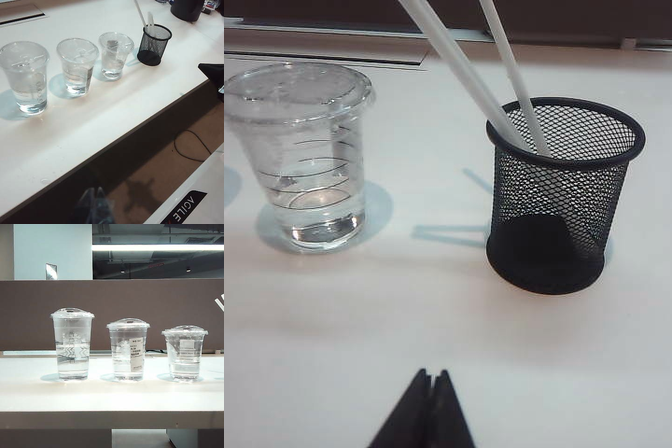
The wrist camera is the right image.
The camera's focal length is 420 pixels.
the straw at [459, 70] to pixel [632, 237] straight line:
7.5 in.
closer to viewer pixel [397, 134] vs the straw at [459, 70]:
The straw at [459, 70].
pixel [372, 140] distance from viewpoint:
17.4 in.
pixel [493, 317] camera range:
10.3 in.
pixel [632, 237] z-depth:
12.5 in.
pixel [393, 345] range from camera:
9.7 in.
